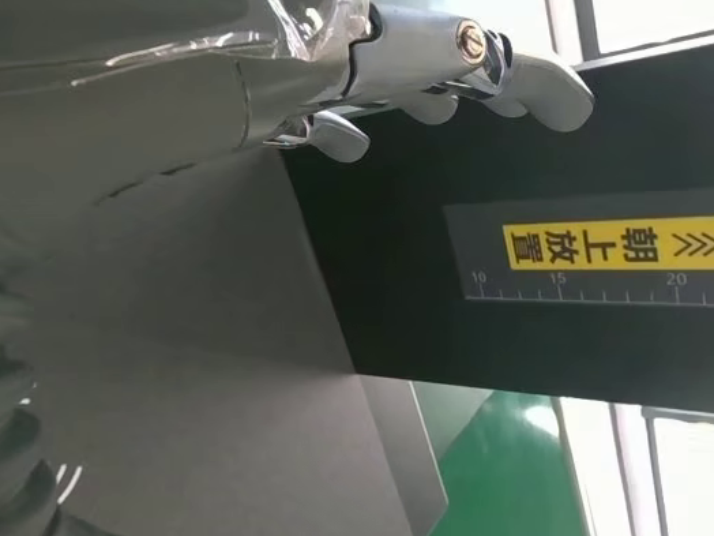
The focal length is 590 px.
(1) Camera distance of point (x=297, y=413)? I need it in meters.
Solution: Approx. 0.294 meters.
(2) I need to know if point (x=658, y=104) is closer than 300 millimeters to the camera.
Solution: Yes.
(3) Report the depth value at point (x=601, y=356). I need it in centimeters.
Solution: Approx. 22.1 centimeters.
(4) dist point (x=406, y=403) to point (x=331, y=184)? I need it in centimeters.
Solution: Approx. 15.7 centimeters.
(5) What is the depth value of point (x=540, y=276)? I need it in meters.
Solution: Approx. 0.223 meters.
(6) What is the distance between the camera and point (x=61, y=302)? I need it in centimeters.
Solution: Approx. 20.6 centimeters.
